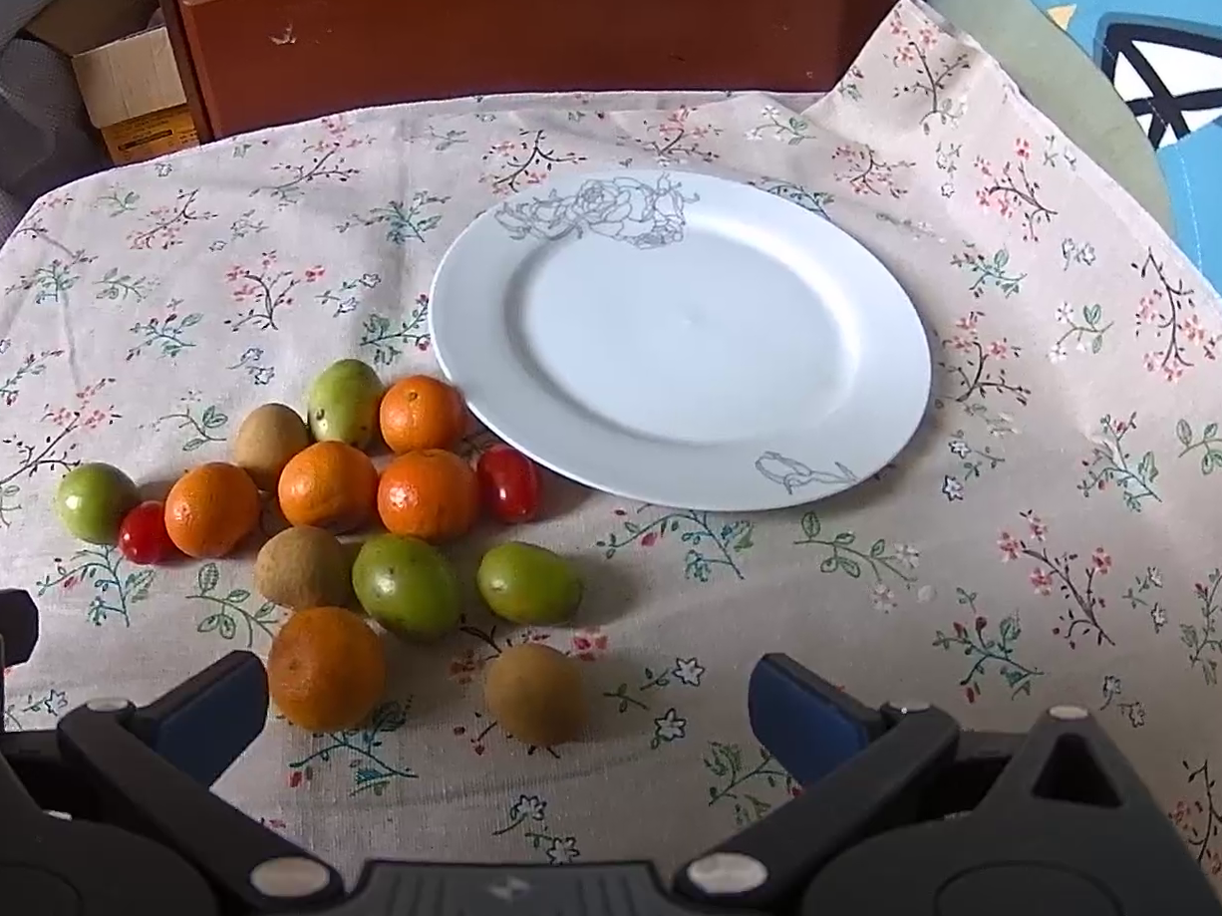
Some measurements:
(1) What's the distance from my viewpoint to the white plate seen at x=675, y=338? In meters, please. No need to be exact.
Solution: Approx. 0.28 meters.
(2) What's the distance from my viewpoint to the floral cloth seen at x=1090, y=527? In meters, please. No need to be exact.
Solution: Approx. 0.22 meters.
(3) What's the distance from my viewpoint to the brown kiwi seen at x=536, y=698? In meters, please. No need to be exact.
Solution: Approx. 0.18 meters.
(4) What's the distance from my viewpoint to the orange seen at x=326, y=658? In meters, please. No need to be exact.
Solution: Approx. 0.18 meters.
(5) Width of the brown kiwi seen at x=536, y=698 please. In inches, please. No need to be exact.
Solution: Approx. 1 inch.
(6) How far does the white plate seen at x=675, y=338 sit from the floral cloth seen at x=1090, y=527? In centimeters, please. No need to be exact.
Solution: Approx. 19 centimeters.
